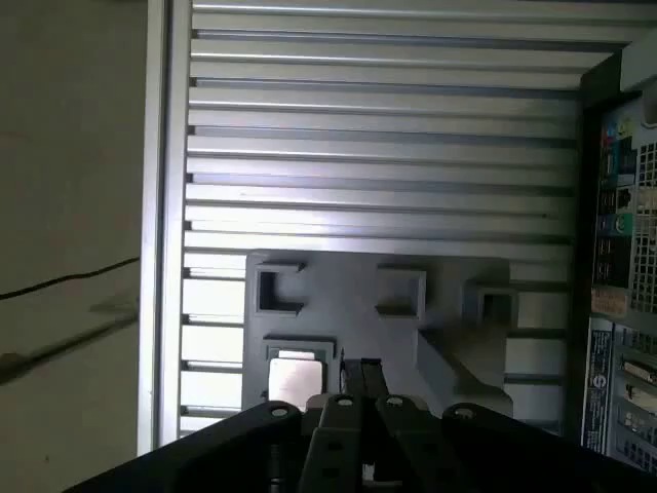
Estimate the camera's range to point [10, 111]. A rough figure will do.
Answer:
1159 millimeters
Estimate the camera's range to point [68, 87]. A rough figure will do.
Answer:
1152 millimeters
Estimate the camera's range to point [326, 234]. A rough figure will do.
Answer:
340 millimeters
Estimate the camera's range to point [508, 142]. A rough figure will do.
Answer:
333 millimeters
